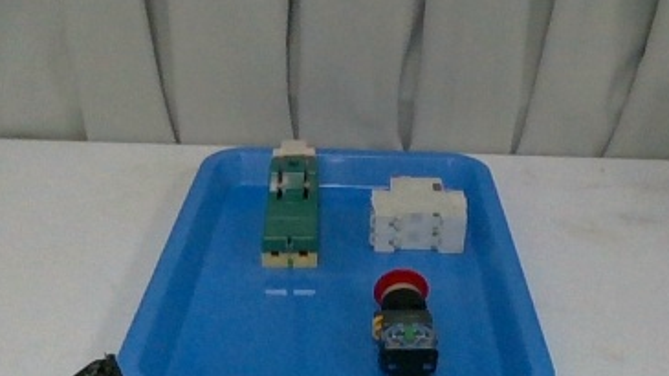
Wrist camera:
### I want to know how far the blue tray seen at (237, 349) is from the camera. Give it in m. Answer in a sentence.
Measured from the camera, the blue tray seen at (237, 349) is 0.49 meters away.

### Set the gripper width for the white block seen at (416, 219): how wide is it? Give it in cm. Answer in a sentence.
The real width of the white block seen at (416, 219) is roughly 8 centimeters.

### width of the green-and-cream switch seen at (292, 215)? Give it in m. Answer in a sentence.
Edge to edge, the green-and-cream switch seen at (292, 215) spans 0.04 meters.

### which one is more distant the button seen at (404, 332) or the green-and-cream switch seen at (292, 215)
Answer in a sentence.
Of the two, the button seen at (404, 332) and the green-and-cream switch seen at (292, 215), the farther is the green-and-cream switch.

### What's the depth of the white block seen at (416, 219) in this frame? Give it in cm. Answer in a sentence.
The white block seen at (416, 219) lies at roughly 58 centimeters from the camera.

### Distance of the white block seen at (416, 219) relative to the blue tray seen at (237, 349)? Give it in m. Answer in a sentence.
The 3D distance between the blue tray seen at (237, 349) and the white block seen at (416, 219) comes to 0.18 meters.

